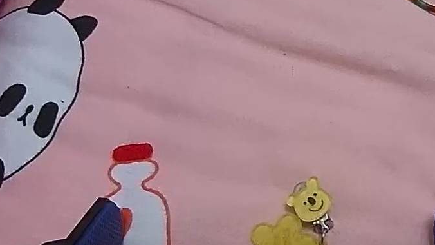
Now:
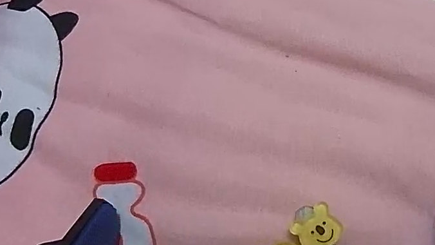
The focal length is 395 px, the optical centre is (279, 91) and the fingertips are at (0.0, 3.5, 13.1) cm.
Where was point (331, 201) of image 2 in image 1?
[323, 177]
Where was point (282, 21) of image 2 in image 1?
[280, 24]
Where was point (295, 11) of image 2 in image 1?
[291, 16]
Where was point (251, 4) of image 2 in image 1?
[253, 10]
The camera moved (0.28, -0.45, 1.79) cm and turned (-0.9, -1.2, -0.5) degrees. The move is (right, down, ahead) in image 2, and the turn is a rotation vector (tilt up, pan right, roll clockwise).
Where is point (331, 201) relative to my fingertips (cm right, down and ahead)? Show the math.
Same point in image 1: (323, 177)
Lens distortion: small
Corrected for the turn = (323, 177) rotated by (0.9, 1.2, 0.5) degrees = (331, 171)
Parallax in y = 171 - 201 = -30 px
Pixels from centre = 171 - 91 = 80 px
Depth = (focal length * move down - pixels from centre * move ahead) / parallax = (395 * (-0.45) - 80 * 1.79) / (-30) = (-177.75 - 143.2) / (-30) = -320.95 / (-30) = 10.7 cm
Right of the camera = (x - centre x) * depth / focal length = (331 - 279) * 10.7 / 395 = 1.4 cm
Down from the camera = (y - centre y) * depth / focal length = (201 - 91) * 10.7 / 395 = 3.0 cm
Offset = (right, down, depth) - fingertips = (1.4, 3.0, 10.7) - (0.0, 3.5, 13.1) = (1.4, -0.5, -2.4) cm
Would the fingertips close on that exact spot? maybe
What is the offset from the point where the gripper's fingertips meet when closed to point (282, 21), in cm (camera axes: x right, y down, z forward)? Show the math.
Same point in image 1: (280, 24)
Lens distortion: small
Corrected for the turn = (280, 24) rotated by (0.9, 1.2, 0.5) degrees = (289, 18)
Parallax in x = 289 - 282 = 7 px, too small to triangulate
Estimated depth ~ 13.6 cm
Right of the camera = (x - centre x) * depth / focal length = (282 - 279) * 13.6 / 395 = 0.1 cm
Down from the camera = (y - centre y) * depth / focal length = (21 - 91) * 13.6 / 395 = -2.4 cm
Offset = (right, down, depth) - fingertips = (0.1, -2.4, 13.6) - (0.0, 3.5, 13.1) = (0.1, -5.9, 0.5) cm
Would the fingertips close on that exact spot? no
